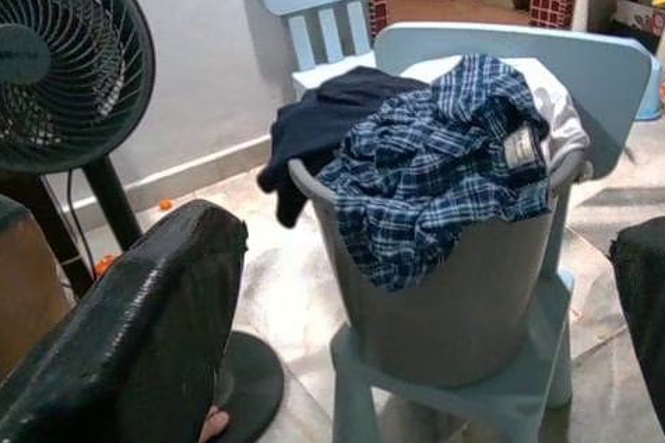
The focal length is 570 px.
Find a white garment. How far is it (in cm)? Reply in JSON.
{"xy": [552, 98], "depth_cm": 64.6}
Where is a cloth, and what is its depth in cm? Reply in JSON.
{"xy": [446, 158], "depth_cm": 52.7}
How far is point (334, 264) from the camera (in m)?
0.69
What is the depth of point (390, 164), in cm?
55.0
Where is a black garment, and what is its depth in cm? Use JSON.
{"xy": [309, 129], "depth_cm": 63.5}
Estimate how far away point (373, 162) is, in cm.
56.9
